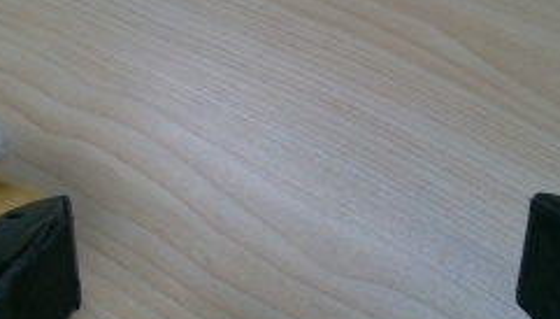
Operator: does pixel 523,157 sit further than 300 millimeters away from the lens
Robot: No.
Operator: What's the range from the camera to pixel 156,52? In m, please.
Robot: Its depth is about 0.22 meters.
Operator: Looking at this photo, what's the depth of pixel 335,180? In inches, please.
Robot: That's 7 inches.
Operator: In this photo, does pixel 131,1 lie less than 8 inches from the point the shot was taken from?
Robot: No.
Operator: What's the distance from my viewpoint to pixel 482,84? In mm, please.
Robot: 200 millimeters.
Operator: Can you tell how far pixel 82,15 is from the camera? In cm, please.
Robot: About 24 centimeters from the camera.
